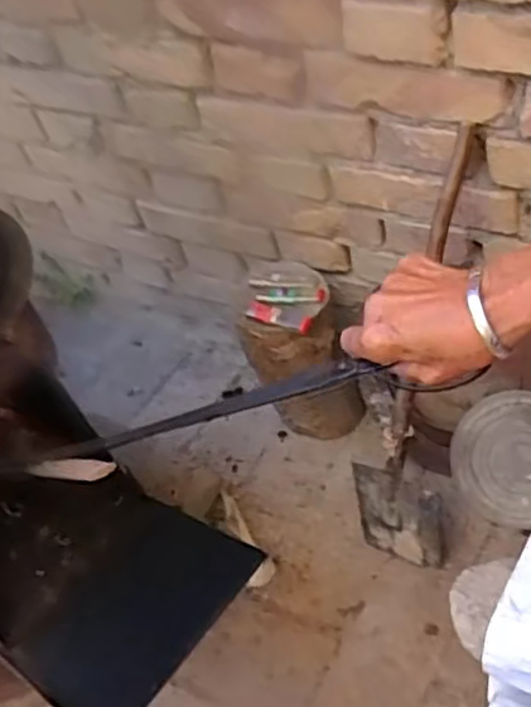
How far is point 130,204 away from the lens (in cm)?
115.9

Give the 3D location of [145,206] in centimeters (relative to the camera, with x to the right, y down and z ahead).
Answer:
(-15.8, -20.9, 113.8)

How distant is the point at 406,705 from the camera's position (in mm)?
787

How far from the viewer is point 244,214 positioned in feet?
3.369

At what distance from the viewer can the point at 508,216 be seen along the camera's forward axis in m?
0.773

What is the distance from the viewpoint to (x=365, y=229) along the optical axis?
91.7cm

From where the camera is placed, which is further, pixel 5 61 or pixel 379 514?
pixel 5 61

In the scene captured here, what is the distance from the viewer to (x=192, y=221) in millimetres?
1103

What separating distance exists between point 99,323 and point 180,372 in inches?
7.79

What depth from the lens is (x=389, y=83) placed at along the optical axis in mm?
755

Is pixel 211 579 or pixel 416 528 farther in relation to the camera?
pixel 416 528

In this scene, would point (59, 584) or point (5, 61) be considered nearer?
point (59, 584)

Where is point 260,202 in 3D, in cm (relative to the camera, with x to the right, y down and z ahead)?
(0.2, -19.2, 98.7)

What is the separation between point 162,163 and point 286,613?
1.962 feet

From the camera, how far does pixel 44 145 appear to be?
46.20 inches

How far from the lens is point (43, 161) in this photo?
1.204m

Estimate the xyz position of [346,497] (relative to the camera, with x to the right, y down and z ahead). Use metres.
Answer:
(0.114, 0.195, 1.010)

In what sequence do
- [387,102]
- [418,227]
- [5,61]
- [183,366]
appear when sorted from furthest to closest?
[183,366]
[5,61]
[418,227]
[387,102]

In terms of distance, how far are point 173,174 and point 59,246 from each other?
0.378 metres

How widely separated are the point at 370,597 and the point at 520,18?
646 millimetres

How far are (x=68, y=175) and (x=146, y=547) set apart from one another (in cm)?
69.4

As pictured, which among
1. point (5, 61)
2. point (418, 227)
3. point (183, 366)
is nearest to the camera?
point (418, 227)

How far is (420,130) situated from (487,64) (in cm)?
11.0
